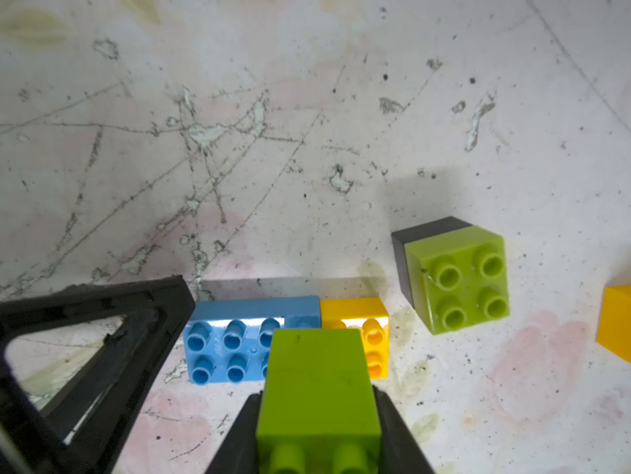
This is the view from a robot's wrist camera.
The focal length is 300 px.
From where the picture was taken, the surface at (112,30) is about 12.3cm away.
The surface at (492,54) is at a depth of 13.2cm.
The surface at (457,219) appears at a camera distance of 14.1cm.
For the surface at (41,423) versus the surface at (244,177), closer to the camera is the surface at (41,423).
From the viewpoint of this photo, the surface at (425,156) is 14.0cm away.
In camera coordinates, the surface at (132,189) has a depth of 13.7cm.
